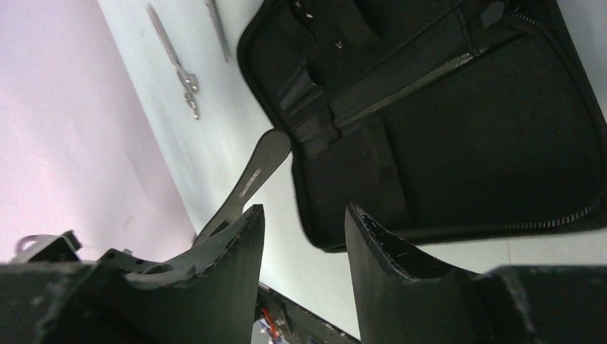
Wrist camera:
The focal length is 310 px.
In which direction and by how much should the end effector translate sideways to align with the black pouch at (x=426, y=94)? Tell me briefly.
It comes to 2.8 inches right.
How far across, left or right, is the silver scissors at (x=188, y=79) from the jaws? Tell me briefly.
Estimate: 6.5 inches left.
I'd like the distance from the camera to the black pouch at (x=426, y=94). Tell me briefly.
Its depth is about 7.2 inches.
